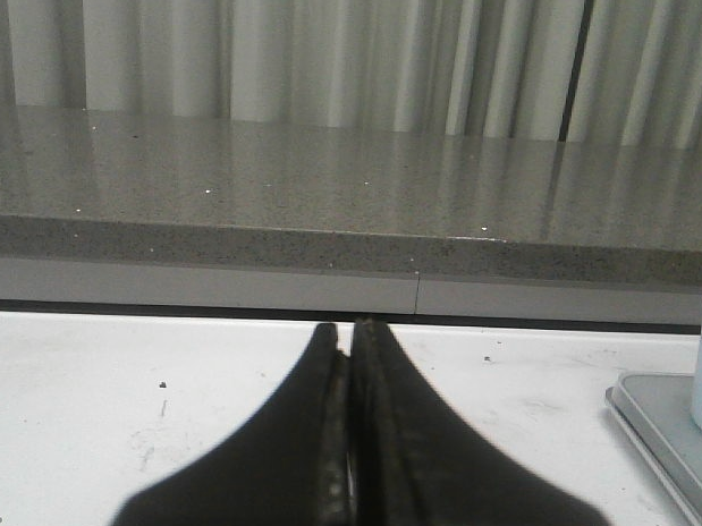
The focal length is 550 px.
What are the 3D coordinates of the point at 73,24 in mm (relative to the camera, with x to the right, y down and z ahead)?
(-523, -450, 1040)

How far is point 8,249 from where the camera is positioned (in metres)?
0.515

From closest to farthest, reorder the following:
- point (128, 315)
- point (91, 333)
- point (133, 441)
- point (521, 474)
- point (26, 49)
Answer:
point (521, 474)
point (133, 441)
point (91, 333)
point (128, 315)
point (26, 49)

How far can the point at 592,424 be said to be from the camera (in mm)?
437

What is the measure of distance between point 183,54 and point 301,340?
0.743 m

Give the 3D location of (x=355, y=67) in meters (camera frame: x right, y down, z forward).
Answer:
(0.009, -0.383, 1.075)

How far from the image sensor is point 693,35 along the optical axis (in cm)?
108.5

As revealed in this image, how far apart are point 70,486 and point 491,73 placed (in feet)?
3.347

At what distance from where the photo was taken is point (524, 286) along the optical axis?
0.559m

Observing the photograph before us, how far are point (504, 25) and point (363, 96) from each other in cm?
30.2

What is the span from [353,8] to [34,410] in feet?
2.879

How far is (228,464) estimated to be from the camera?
0.068 metres

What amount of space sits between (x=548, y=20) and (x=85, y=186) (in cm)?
89.4

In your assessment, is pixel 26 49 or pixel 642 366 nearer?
pixel 642 366

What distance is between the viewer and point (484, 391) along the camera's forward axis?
1.534ft

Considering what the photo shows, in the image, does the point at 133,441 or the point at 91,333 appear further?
the point at 91,333

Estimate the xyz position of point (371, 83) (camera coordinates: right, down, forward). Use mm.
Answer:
(41, -364, 1110)

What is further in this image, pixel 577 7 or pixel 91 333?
pixel 577 7

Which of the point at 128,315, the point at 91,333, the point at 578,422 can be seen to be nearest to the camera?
the point at 578,422

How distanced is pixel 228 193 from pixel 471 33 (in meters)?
0.672

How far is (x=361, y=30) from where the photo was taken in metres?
1.055

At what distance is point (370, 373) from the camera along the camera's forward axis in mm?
97

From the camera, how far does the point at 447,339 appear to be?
1.779ft
